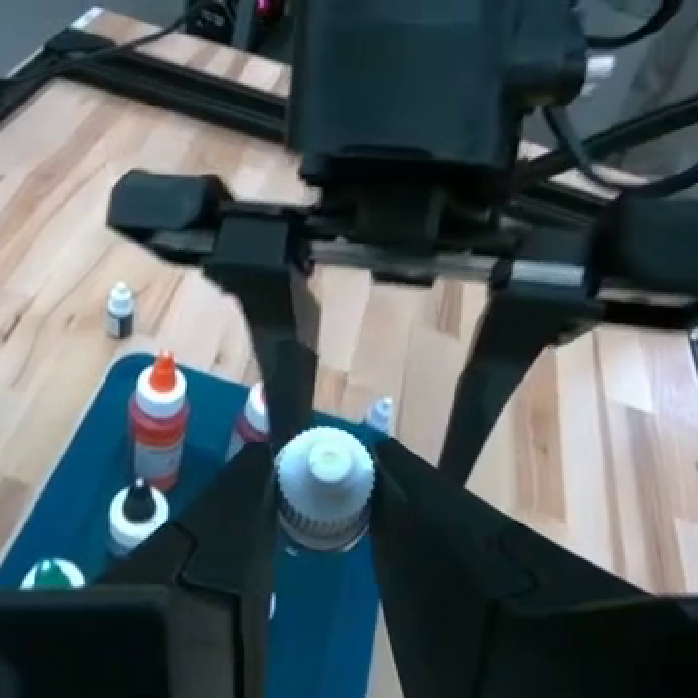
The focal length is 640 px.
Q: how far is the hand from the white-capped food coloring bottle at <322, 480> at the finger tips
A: I estimate 1.8 centimeters.
